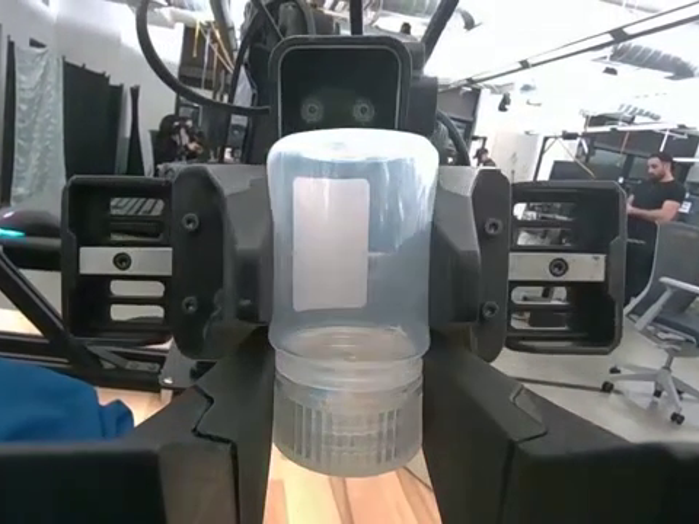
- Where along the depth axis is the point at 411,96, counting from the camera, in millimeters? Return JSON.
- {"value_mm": 174}
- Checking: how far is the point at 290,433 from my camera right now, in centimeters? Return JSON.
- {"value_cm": 9.1}
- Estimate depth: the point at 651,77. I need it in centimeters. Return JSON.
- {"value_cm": 499.8}
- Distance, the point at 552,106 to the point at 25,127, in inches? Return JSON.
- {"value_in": 212.8}
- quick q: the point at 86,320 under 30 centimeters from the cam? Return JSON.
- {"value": true}
